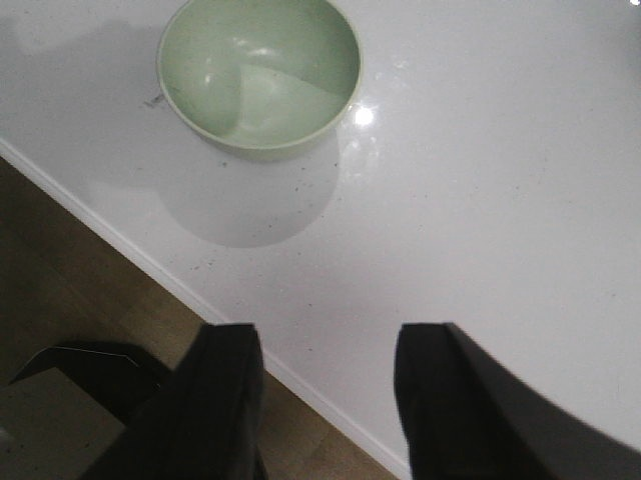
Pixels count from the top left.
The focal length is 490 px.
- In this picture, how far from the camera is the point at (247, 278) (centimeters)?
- The camera is 33.5 centimeters from the point at (247, 278).
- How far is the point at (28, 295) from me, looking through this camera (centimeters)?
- The depth is 103.2 centimeters.
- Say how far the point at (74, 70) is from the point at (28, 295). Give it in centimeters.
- It comes to 81.5 centimeters.
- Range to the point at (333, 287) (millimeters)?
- 337 millimeters, roughly.
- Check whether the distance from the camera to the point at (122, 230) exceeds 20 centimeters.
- yes
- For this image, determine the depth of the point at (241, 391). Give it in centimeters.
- 8.9 centimeters or so.
